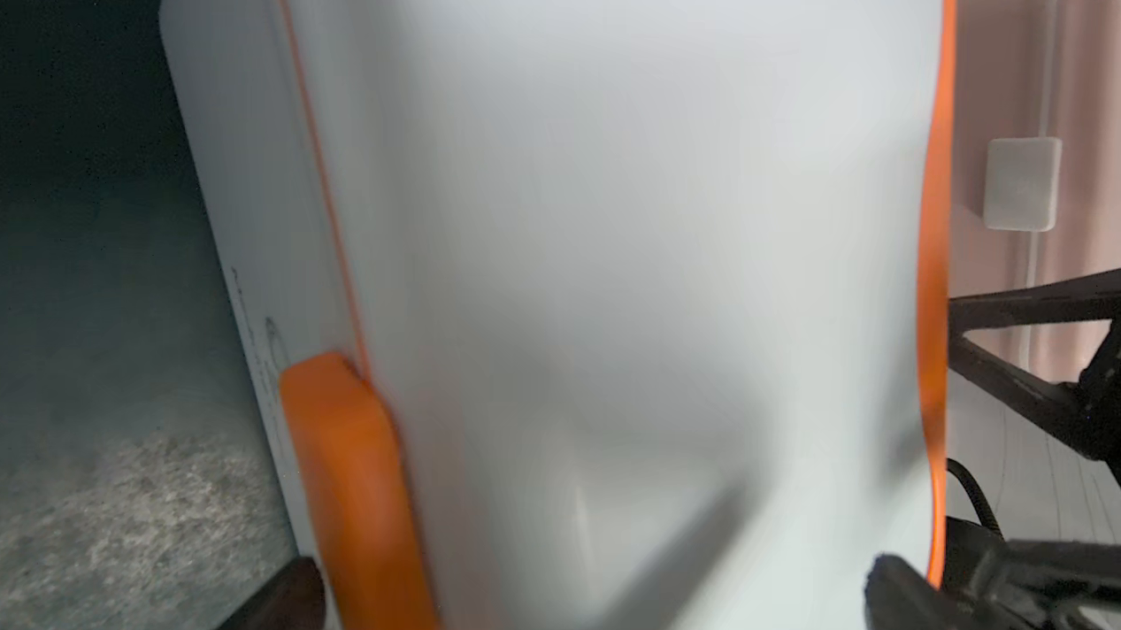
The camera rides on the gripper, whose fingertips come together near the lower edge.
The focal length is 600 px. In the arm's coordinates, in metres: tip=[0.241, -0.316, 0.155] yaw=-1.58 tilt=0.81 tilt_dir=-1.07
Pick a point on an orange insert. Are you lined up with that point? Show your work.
Orange insert: at (333, 411)
Where the gripper would land, going straight down: (595, 602)
Error right in the image ≈ -0.033 m
Error up in the image ≈ 0.034 m
Image right, in the arm's axes = (cos(yaw), sin(yaw)) = (cos(-1.58), sin(-1.58)) = (-0.009, -1.000)
Image up, in the arm's axes = (-sin(yaw), cos(yaw)) = (1.000, -0.009)
Move = error right × image right + error up × image up = -0.033 × (-0.009, -1.000) + 0.034 × (1.000, -0.009) = (0.034, 0.033) m
Target = tip + move = (0.241, -0.316) + (0.034, 0.033) = (0.275, -0.283) m
Length of the move = √(0.034² + 0.033²) = 0.047 m
Lined up (within 0.02 m)? 0.047 ≥ 0.02, so no
